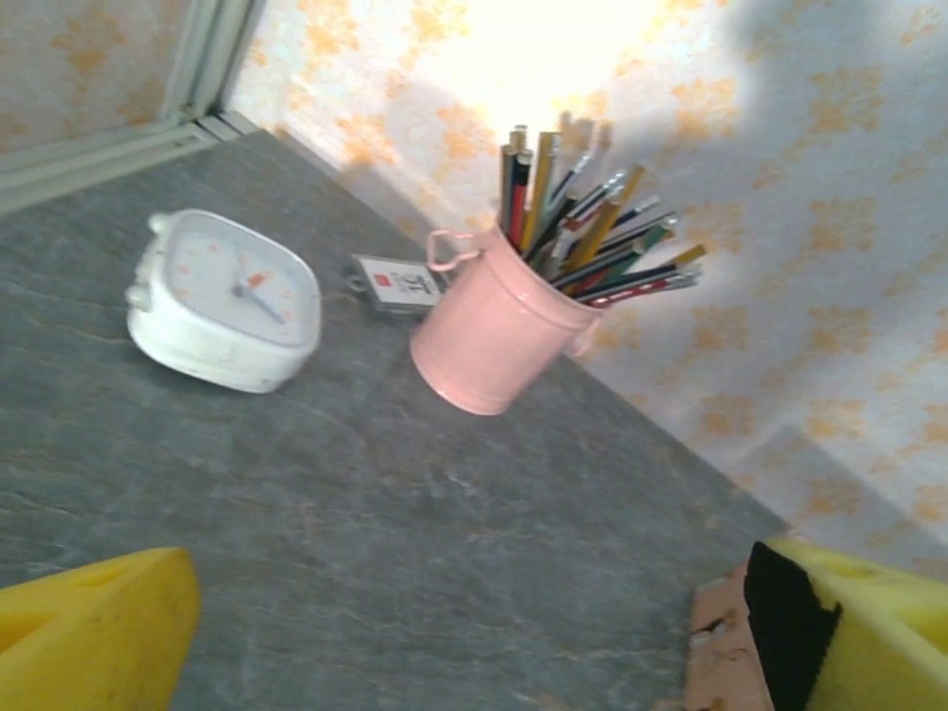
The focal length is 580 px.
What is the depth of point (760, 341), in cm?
52.3
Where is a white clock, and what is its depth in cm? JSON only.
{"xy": [222, 299], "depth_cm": 29.9}
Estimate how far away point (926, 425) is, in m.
0.524
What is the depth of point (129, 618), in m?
0.077
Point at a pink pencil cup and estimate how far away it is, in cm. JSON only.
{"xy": [501, 325], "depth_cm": 36.6}
